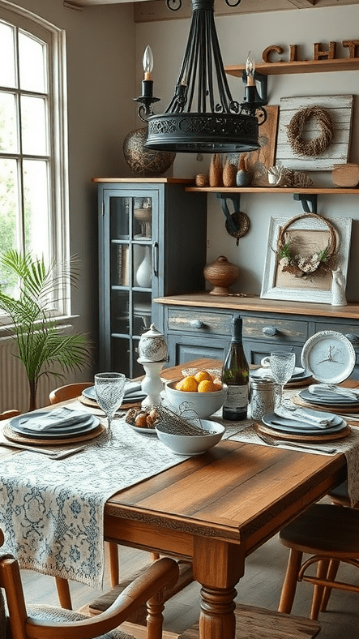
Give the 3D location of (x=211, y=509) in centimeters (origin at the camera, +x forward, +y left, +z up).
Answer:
(201, -7, -44)

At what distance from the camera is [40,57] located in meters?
5.06

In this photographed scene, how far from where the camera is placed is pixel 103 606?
2.44m

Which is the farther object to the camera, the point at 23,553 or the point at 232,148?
the point at 232,148

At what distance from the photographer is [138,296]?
530 centimetres

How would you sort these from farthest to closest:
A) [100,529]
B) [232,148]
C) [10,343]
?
[10,343] > [232,148] > [100,529]

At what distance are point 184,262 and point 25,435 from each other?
2.92 metres

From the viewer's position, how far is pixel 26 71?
194 inches

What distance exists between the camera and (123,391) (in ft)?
8.20

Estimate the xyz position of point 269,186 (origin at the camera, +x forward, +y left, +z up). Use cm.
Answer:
(509, -53, 78)

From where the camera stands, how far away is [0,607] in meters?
1.65

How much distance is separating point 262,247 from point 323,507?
2.63 meters

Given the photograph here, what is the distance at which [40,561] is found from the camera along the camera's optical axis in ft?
7.02

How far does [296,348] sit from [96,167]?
1805 millimetres

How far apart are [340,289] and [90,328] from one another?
164 cm

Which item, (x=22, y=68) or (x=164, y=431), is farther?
(x=22, y=68)

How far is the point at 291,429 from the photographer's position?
260 centimetres

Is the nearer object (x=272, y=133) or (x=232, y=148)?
(x=232, y=148)

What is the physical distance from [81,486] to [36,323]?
2.84 m

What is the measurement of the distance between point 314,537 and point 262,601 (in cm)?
63

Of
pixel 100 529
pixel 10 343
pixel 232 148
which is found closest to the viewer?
pixel 100 529

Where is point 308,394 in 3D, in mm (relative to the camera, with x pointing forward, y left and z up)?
(3014, -450, -262)

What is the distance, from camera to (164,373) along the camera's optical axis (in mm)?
3503
